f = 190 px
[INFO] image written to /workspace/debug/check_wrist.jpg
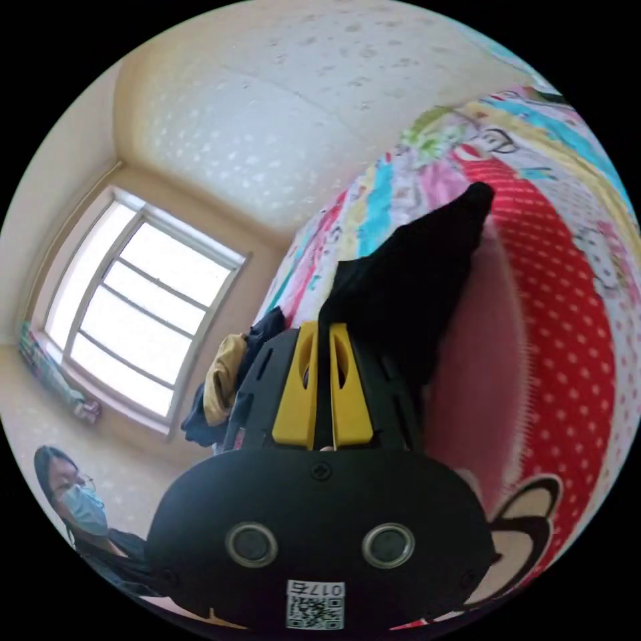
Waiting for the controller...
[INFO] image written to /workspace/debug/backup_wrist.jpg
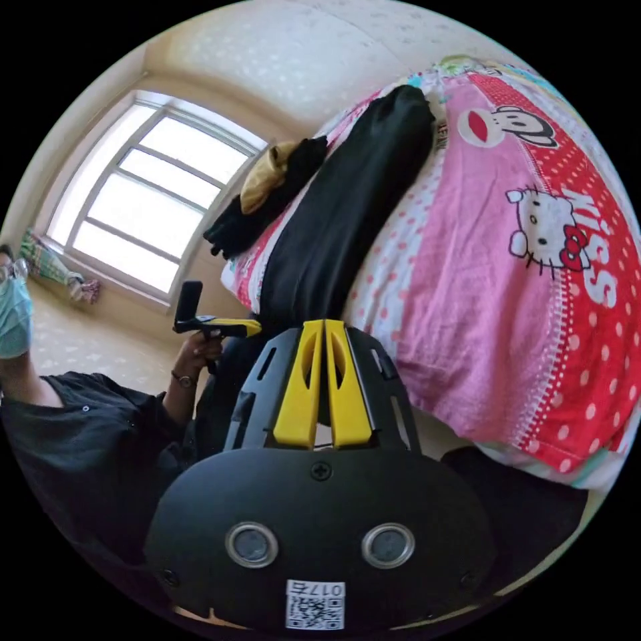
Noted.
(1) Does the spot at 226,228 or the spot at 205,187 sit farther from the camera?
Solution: the spot at 205,187
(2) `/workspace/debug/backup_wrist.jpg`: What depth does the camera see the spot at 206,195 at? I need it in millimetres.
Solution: 1245 mm
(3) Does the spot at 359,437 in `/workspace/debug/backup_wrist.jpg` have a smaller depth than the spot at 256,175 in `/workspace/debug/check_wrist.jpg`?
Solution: yes
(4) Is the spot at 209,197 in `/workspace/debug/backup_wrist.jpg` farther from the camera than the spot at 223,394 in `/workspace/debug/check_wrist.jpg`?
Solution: yes
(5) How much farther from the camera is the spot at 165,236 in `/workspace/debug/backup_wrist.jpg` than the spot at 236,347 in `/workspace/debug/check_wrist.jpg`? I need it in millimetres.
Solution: 638 mm
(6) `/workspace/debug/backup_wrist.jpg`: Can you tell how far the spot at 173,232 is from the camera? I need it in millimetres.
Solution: 1196 mm
